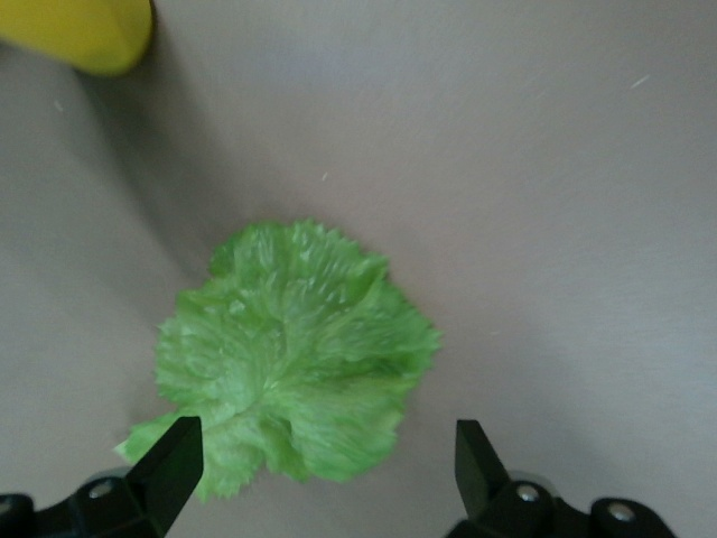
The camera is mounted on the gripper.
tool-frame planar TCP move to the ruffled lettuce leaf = Left: 0.018 m, up: 0.019 m
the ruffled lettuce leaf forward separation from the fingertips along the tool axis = 0.034 m
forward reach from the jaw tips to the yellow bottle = 0.015 m
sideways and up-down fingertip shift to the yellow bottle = Left: 0.087 m, up: 0.147 m
